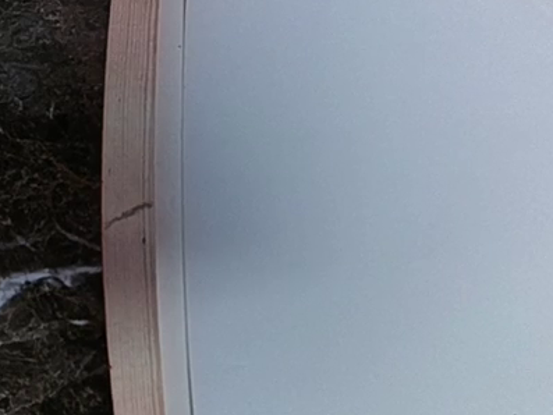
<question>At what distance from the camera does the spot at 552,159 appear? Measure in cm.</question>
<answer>Roughly 22.5 cm.</answer>
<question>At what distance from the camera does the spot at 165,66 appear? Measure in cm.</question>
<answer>Roughly 14.8 cm.</answer>
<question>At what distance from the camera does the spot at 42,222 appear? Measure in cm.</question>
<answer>Roughly 13.9 cm.</answer>
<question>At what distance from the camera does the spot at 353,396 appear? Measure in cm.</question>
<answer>Roughly 17.1 cm.</answer>
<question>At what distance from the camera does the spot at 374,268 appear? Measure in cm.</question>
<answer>Roughly 17.7 cm.</answer>
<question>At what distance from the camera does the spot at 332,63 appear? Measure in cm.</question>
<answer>Roughly 17.5 cm.</answer>
